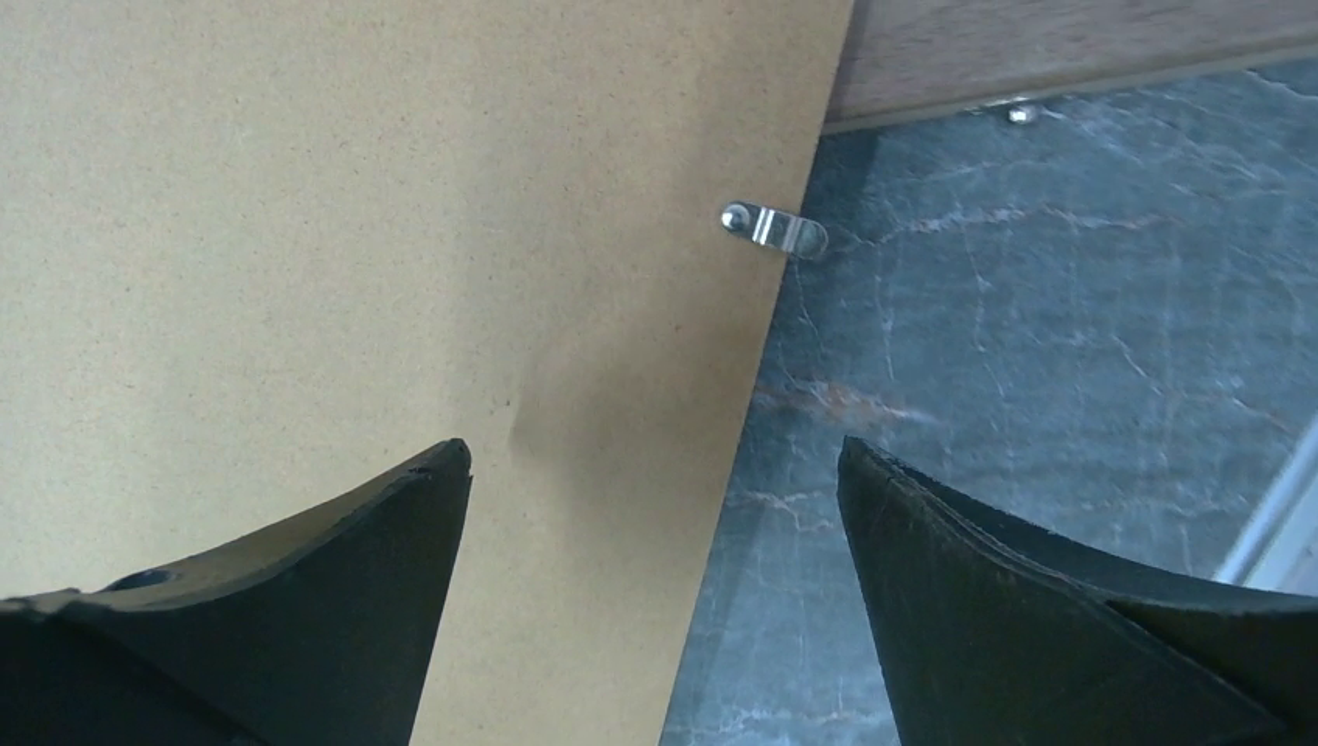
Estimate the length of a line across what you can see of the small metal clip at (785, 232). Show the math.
Real span ≈ 2.3 cm
Edges: (722, 213), (825, 245)
Span in the image = √((825 − 722)² + (245 − 213)²) = 108 px
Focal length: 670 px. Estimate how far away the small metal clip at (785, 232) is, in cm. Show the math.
Depth = focal length × real span ÷ span in the image = 670 × 2.3 ÷ 108 = 14.3 cm
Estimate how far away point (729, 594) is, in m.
0.192
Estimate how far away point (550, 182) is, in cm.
14.7
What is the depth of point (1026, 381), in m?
0.169
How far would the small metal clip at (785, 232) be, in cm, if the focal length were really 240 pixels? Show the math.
Depth = focal length × real span ÷ span in the image = 240 × 2.3 ÷ 108 = 5.1 cm
